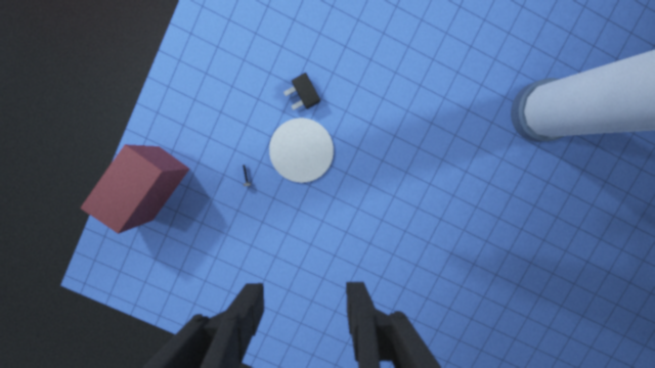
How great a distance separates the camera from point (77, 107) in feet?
3.409

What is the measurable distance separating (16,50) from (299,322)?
140.4 centimetres

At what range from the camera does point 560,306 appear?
0.454 m

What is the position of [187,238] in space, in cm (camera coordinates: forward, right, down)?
(42.8, -21.3, 8.3)

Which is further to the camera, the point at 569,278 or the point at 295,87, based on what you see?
the point at 569,278

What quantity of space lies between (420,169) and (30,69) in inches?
55.68

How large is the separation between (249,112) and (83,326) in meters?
1.307

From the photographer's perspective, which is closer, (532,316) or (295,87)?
(295,87)

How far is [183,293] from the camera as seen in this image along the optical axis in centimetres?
43.7

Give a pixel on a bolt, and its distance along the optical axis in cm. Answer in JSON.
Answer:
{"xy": [246, 177], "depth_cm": 41.3}

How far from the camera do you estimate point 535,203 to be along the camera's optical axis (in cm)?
43.6

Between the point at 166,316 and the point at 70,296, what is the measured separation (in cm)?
104.6

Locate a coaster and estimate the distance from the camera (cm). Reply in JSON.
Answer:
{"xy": [301, 149], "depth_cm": 41.5}

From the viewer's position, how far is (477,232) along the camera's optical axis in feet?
1.438

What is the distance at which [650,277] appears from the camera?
0.453m

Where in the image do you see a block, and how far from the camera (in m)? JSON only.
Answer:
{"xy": [134, 187], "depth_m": 0.345}

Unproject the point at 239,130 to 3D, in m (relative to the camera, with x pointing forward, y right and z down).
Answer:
(0.414, -0.129, -0.079)

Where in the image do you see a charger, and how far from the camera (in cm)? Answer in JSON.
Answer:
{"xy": [304, 92], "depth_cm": 39.2}

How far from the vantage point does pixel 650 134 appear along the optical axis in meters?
0.429

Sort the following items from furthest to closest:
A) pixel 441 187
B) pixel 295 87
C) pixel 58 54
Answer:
1. pixel 58 54
2. pixel 441 187
3. pixel 295 87

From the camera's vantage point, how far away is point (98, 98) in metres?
1.038
